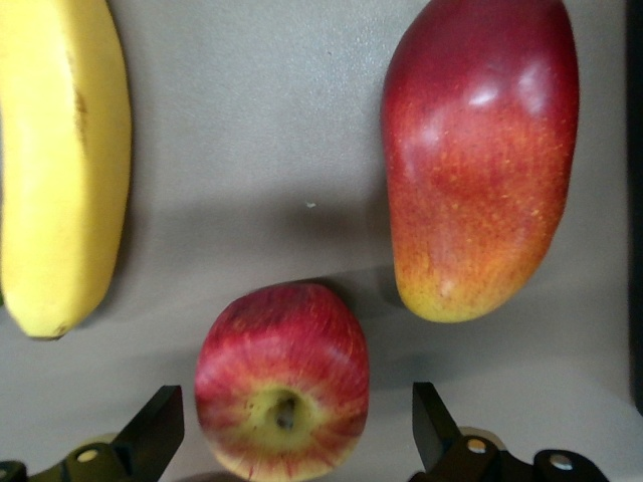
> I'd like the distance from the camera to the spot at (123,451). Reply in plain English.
Its depth is about 4.4 in.
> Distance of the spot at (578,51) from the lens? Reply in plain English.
6.2 in from the camera.
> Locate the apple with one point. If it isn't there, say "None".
(282,382)
